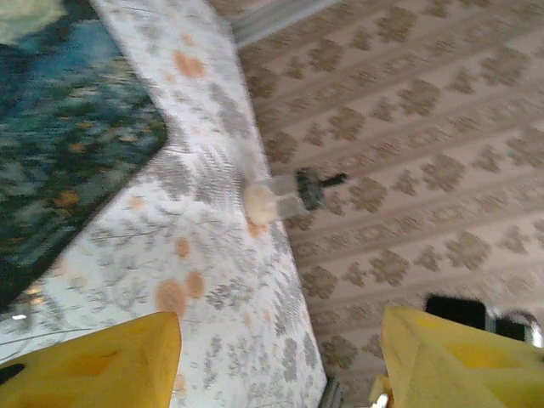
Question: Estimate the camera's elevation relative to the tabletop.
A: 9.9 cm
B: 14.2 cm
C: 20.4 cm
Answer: C

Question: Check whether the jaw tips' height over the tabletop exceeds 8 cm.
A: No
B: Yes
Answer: B

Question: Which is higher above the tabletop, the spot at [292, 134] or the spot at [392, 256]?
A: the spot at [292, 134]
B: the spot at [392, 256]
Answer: B

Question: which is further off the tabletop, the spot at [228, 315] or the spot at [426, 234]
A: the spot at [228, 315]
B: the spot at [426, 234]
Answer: B

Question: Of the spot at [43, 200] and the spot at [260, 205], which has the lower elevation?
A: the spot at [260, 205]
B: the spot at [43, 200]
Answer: A

